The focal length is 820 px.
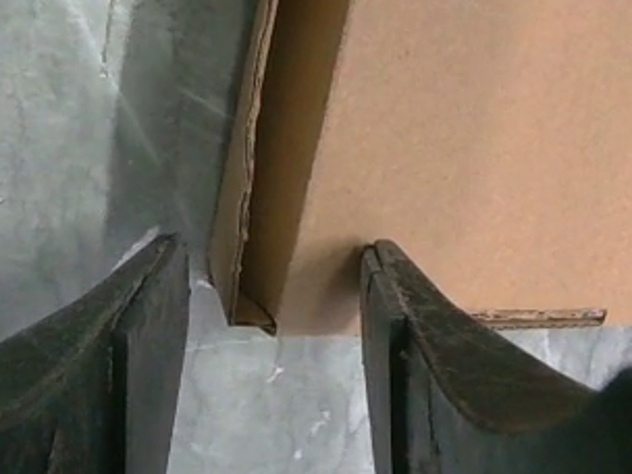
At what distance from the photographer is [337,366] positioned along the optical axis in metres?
0.202

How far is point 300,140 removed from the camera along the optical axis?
153 millimetres

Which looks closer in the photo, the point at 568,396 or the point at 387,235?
the point at 568,396

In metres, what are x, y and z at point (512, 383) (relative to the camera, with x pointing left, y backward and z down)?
(-0.019, -0.083, 0.014)

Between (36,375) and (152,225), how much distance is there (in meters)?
0.076

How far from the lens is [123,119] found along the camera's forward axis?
0.152m

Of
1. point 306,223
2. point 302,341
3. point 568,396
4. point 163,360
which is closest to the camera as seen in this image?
point 568,396

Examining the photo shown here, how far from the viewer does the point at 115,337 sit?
0.338ft

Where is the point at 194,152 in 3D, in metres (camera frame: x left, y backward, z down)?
(0.024, -0.162, -0.017)

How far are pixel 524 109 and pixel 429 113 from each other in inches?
0.91

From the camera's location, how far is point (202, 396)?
18.4 cm

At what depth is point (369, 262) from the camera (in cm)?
13.6

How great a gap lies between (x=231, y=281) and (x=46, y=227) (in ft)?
0.121

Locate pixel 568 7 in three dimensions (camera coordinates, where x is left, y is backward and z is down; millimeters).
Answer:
(-50, -160, -46)

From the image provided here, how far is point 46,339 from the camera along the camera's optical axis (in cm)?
10.1

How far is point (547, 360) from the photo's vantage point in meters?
0.245

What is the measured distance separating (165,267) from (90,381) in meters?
0.048

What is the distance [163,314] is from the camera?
13.1 centimetres

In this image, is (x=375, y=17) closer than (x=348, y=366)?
Yes

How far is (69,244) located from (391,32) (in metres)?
0.072

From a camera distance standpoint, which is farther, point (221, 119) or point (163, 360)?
point (221, 119)

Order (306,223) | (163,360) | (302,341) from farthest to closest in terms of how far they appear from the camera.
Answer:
(302,341), (306,223), (163,360)

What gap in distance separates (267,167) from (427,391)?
0.278ft
